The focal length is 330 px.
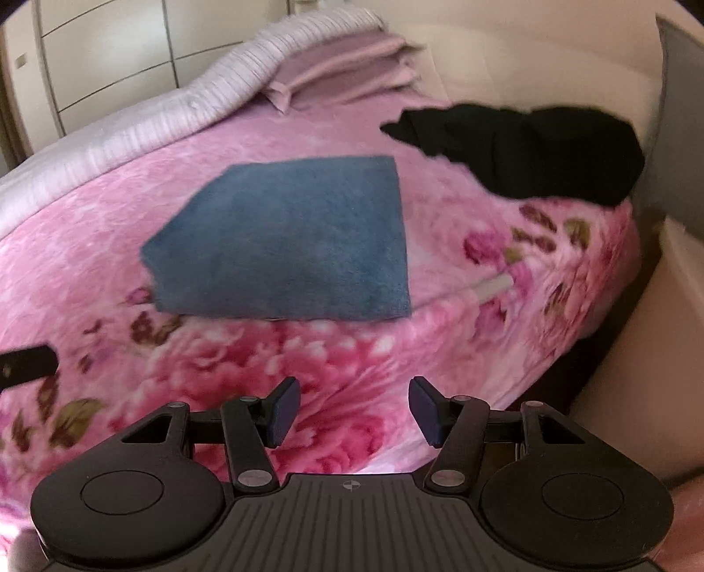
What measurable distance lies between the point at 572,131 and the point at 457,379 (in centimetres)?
40.9

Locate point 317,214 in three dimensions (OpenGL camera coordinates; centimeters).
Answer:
(-3.3, 8.8, -30.7)

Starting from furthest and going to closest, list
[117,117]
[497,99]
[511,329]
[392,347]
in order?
[117,117], [497,99], [511,329], [392,347]

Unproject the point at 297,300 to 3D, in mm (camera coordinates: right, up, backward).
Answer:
(-45, 6, -270)

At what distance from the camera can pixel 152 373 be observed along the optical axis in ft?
0.81

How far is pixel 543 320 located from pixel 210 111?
34.39 inches

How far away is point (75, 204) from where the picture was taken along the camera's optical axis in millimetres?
550

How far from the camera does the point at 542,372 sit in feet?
1.59

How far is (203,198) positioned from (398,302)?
250mm

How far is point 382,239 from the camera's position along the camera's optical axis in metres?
0.28

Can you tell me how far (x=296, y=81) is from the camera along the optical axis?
27.01 inches

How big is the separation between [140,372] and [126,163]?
2.355 feet

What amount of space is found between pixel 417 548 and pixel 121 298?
394mm

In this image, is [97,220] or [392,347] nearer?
[392,347]

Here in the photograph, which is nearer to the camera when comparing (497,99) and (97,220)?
(97,220)

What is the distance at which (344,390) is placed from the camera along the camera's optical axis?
269mm

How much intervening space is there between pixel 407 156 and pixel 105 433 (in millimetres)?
569

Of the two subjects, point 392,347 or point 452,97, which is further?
point 452,97

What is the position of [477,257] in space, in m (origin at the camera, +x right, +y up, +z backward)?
(0.131, 0.052, -0.328)

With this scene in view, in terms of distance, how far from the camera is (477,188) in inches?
16.77

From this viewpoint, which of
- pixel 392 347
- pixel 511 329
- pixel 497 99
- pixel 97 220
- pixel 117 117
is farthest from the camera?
pixel 117 117

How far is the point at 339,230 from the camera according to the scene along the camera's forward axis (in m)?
0.29

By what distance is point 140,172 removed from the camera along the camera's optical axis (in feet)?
1.97
